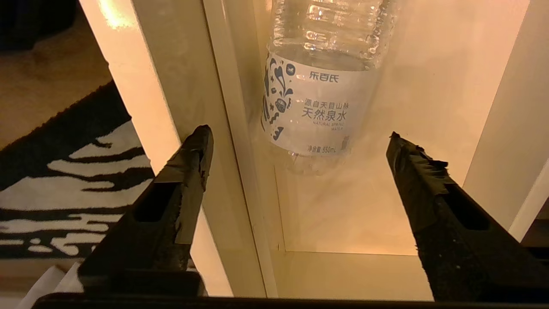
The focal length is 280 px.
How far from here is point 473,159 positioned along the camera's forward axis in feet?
0.906

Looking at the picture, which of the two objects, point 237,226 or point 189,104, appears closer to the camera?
point 189,104

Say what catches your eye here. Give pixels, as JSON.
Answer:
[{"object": "bottle", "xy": [317, 95]}]

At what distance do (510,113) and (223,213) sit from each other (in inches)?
9.70

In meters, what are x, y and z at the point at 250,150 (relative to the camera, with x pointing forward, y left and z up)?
(0.196, 0.018, 0.004)

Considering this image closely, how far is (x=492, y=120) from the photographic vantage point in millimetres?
249

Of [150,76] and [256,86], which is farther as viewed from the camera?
[256,86]

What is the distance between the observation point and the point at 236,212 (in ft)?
0.627

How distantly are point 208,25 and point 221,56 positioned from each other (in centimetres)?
1.8

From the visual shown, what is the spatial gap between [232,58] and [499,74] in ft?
0.747

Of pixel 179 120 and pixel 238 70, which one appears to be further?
pixel 238 70

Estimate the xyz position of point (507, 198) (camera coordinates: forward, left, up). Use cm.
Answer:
(23.6, -20.1, -3.7)

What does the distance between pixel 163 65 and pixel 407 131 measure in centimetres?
23.1

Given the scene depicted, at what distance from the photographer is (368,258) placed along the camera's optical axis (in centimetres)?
35.1

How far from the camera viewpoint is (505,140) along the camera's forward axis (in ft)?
0.773

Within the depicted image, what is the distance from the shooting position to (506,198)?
0.237m

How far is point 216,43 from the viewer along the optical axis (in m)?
0.156

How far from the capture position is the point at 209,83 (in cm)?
15.4
